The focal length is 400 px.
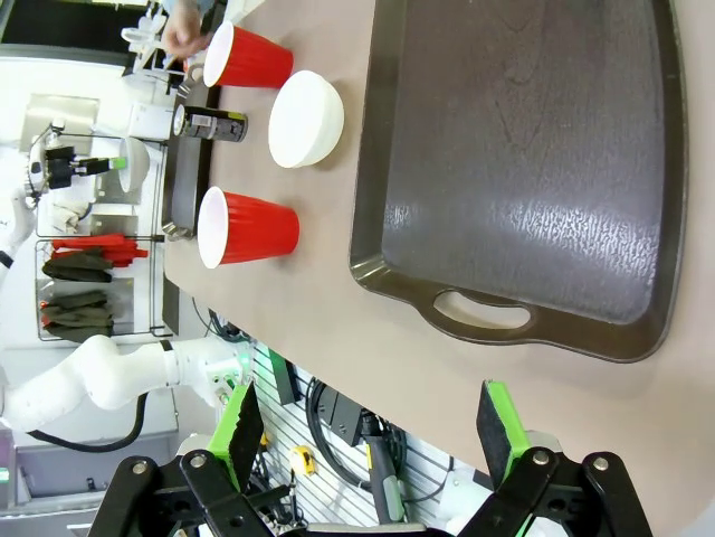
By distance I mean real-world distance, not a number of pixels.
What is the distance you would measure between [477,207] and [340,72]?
0.258 metres

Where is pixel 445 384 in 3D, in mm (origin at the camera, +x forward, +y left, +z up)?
(339, -76, -93)

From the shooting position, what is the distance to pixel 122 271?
3.454m

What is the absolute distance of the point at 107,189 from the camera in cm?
314.4

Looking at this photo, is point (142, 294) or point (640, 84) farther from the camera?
point (142, 294)

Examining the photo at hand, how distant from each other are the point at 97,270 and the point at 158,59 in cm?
198.0

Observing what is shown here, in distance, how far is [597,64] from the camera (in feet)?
0.726

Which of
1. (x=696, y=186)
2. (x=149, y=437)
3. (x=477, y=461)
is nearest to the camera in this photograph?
(x=696, y=186)

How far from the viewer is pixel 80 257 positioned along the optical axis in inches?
121.21

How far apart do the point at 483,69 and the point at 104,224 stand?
12.498 feet

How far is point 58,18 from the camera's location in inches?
87.91

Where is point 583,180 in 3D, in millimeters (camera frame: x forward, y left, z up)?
(241, -154, 66)

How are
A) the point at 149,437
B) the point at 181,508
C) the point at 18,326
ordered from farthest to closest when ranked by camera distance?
the point at 149,437, the point at 18,326, the point at 181,508

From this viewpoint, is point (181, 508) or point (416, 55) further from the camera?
point (416, 55)

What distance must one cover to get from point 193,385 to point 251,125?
0.642 meters

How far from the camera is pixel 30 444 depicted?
9.543 ft

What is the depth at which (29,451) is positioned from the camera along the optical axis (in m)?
2.901

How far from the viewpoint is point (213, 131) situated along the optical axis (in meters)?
0.601

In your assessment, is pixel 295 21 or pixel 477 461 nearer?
pixel 477 461

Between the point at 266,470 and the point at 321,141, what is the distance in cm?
80.5

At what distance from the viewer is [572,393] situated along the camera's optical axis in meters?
0.252

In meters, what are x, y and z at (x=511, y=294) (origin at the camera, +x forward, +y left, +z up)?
(0.290, -0.115, -0.013)

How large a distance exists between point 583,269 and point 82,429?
4.738 meters
